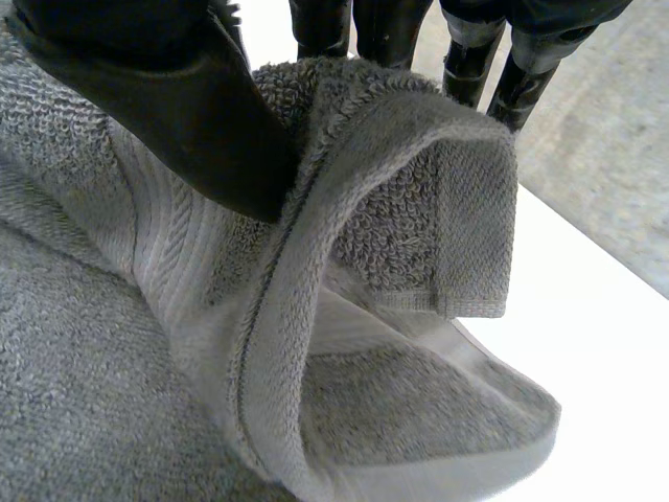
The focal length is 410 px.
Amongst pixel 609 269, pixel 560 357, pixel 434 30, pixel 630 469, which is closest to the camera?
pixel 630 469

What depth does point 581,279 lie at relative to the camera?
47.6cm

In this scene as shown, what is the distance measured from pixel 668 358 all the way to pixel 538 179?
31.9cm

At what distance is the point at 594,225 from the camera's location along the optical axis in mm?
600

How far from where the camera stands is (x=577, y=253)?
53.3cm

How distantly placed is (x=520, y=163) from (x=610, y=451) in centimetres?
47.0

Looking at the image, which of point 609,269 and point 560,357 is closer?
point 560,357

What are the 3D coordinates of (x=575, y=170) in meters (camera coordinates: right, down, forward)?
(0.363, -0.114, 0.607)

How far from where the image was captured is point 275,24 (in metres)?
0.708

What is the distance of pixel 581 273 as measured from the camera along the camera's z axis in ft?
1.608

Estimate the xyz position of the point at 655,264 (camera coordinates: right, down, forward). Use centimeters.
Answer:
(44.4, 2.2, 55.6)

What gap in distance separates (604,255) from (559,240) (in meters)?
0.079

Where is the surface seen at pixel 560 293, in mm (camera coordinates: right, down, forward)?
(241, 48, 428)

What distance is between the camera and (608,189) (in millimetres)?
581

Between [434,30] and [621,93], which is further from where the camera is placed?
[434,30]

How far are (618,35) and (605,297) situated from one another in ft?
1.176

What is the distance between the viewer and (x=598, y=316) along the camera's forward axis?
42.5 centimetres

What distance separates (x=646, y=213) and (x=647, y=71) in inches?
7.31

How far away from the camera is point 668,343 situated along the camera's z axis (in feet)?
1.444

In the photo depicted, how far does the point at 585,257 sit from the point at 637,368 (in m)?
0.188

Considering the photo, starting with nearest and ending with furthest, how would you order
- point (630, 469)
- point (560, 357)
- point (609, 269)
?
point (630, 469) → point (560, 357) → point (609, 269)

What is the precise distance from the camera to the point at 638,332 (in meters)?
0.432

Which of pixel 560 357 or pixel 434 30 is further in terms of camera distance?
pixel 434 30
